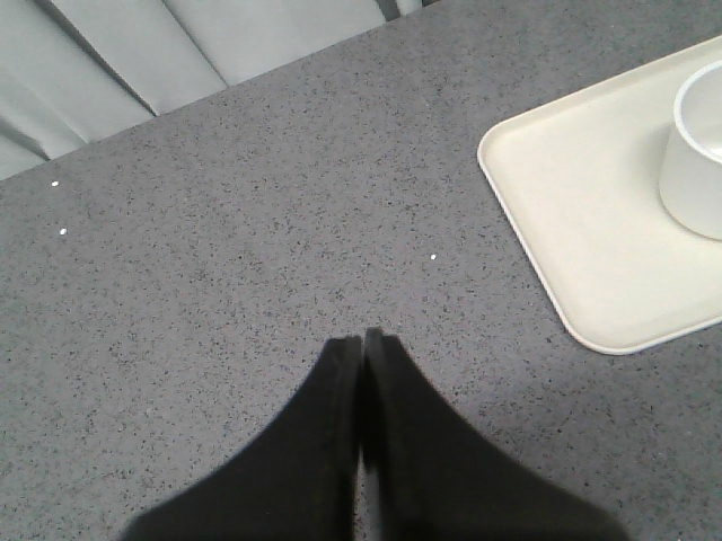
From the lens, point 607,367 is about 0.363 meters away.
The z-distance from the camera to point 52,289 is 0.542 meters.
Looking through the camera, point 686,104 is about 0.355 meters away.
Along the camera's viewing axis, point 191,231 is 0.529 meters out.
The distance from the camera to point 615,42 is 0.500 meters.
